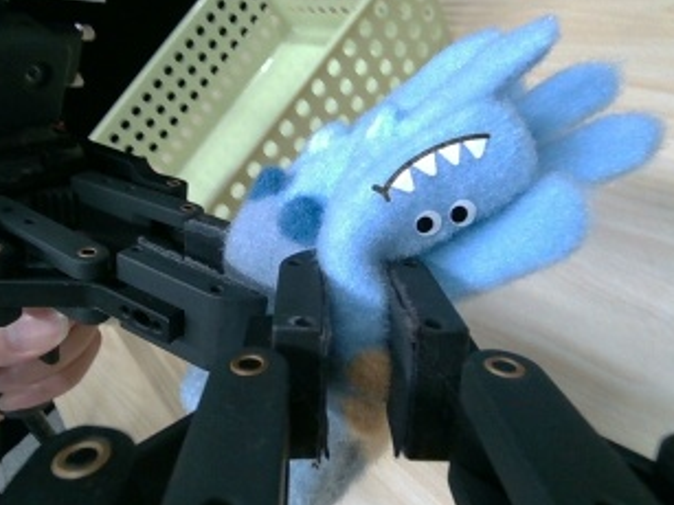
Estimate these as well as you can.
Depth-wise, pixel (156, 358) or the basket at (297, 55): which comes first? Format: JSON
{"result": "pixel (156, 358)"}
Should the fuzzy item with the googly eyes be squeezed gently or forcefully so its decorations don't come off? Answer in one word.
Gently
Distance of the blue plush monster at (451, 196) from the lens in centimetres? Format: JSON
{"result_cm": 9.3}
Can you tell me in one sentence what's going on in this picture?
Black grippers are holding fuzzy blue knitwear with a toothy monster face above a light wooden surface, with a pale green perforated basket behind it and part of a person's hand at the left.
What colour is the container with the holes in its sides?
Pale yellowish green
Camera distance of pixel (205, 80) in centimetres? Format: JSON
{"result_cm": 42.9}
